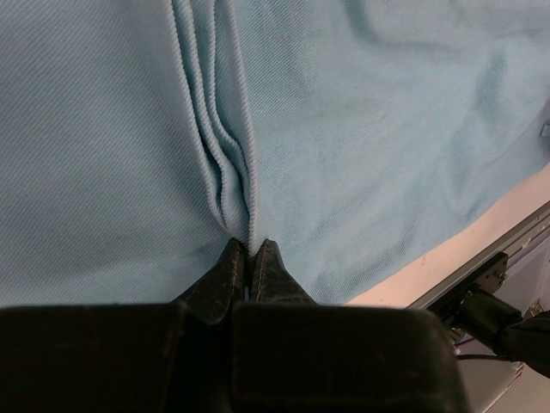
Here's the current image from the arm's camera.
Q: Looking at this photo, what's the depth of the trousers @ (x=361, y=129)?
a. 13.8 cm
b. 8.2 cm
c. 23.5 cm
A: c
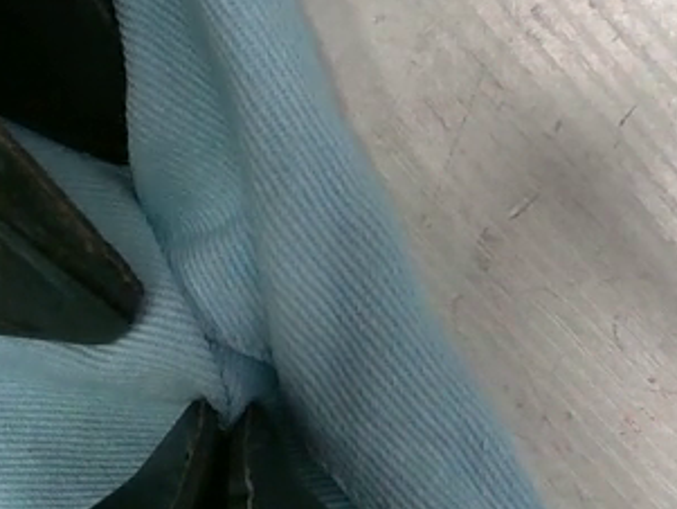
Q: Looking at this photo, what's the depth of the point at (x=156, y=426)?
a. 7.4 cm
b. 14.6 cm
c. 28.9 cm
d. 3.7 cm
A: b
